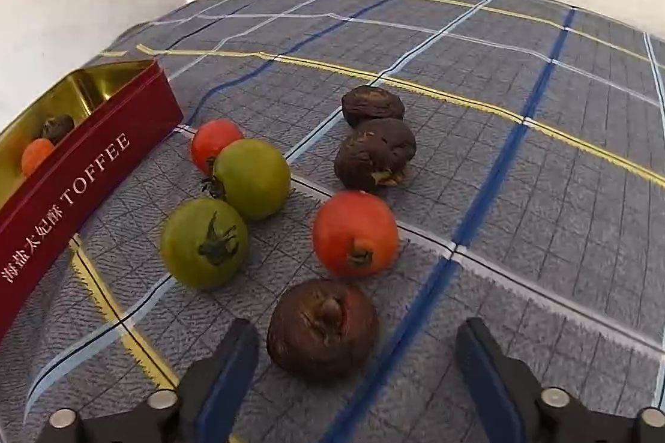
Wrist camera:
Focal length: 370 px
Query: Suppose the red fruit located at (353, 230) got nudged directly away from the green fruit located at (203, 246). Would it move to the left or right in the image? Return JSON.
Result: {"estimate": "right"}
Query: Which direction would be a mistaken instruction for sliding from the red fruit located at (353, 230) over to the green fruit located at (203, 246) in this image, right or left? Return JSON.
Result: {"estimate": "right"}
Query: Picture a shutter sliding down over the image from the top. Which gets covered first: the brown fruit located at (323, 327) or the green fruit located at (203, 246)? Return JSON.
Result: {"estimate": "the green fruit"}
